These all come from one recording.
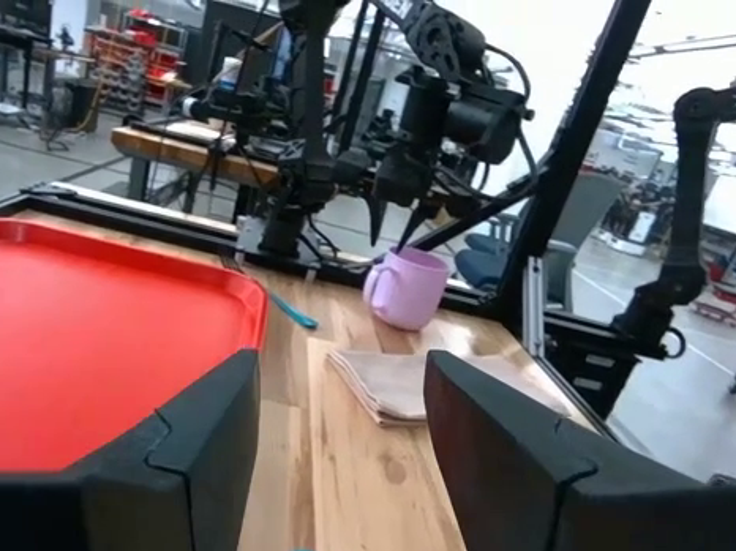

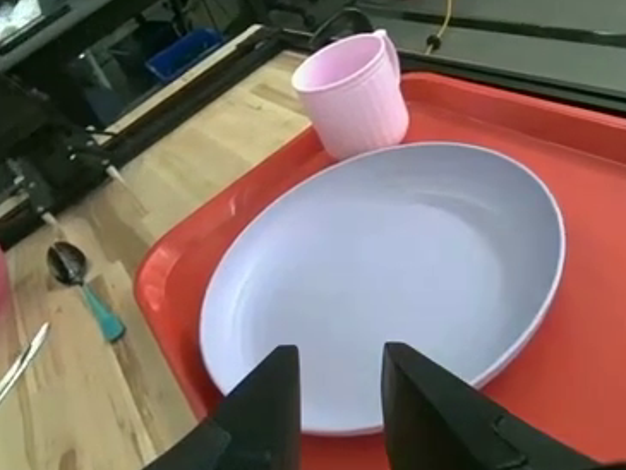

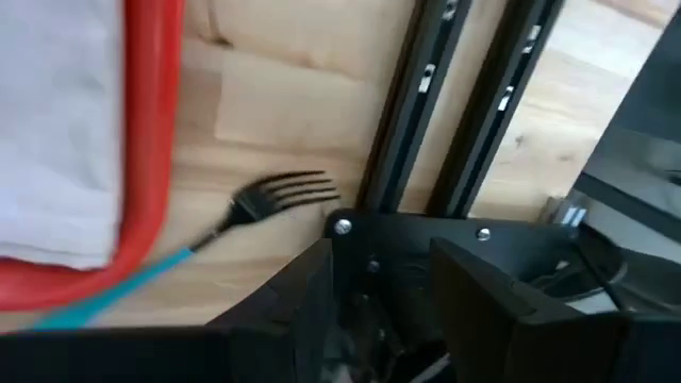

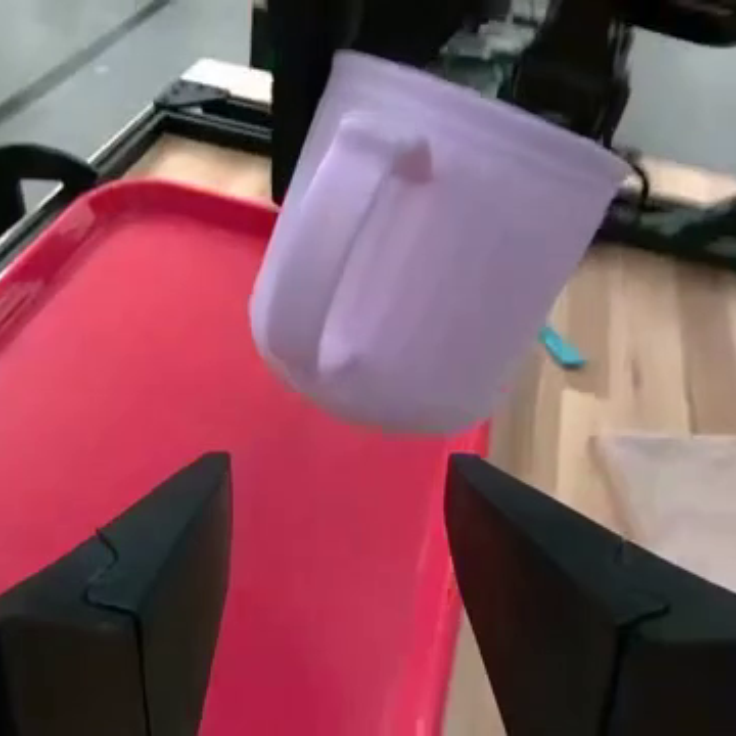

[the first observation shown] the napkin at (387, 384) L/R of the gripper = right
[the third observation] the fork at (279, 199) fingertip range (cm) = 11.2
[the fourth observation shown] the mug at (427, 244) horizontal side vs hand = right
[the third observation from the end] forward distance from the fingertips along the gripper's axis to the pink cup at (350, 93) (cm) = 37.8
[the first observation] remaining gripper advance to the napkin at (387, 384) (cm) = 34.2
